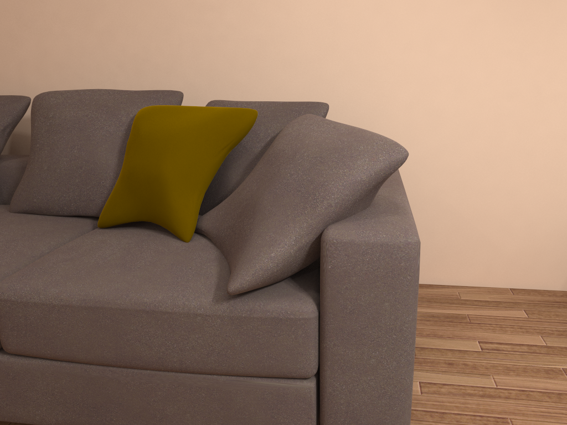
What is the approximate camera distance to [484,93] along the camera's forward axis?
2468mm

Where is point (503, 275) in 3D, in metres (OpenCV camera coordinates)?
(1.21, 0.35, 2.70)

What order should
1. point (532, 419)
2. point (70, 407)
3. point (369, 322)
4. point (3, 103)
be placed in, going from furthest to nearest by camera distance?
1. point (3, 103)
2. point (532, 419)
3. point (70, 407)
4. point (369, 322)

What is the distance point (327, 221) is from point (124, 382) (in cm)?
81

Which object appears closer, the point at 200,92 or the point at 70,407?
the point at 70,407

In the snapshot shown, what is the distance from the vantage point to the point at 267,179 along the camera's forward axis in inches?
60.5

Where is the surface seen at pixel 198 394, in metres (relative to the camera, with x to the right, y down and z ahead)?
(-0.26, 0.55, 1.48)

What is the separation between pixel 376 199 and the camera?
1.61 metres

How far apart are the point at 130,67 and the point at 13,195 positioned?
938mm

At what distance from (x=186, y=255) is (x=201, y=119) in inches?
21.6

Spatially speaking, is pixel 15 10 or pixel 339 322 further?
pixel 15 10

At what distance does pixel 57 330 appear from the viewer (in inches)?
58.8

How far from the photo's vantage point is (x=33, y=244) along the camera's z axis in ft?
6.06

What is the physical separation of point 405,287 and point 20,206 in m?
1.83

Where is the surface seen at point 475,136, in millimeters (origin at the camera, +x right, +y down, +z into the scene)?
(991, -392, 2529)

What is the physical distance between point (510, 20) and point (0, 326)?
250cm

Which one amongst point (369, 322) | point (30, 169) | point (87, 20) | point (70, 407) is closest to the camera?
point (369, 322)

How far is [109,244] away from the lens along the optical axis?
181 cm

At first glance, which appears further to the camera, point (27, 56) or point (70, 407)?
point (27, 56)

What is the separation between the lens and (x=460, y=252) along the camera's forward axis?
271 centimetres

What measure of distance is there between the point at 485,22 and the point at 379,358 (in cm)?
182

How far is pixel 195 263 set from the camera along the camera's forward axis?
1597 millimetres

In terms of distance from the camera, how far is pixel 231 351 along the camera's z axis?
141cm
